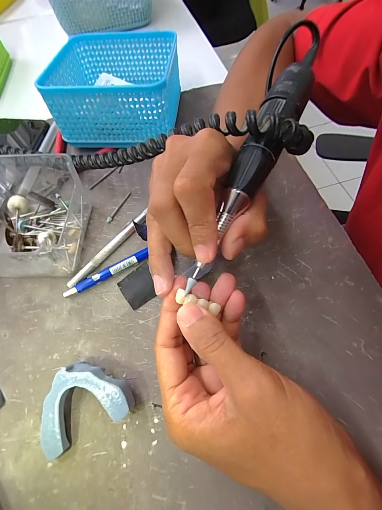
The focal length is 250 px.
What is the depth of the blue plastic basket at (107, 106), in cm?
29.3
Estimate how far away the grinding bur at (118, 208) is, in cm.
26.3
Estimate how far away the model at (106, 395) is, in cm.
17.9
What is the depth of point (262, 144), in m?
0.156
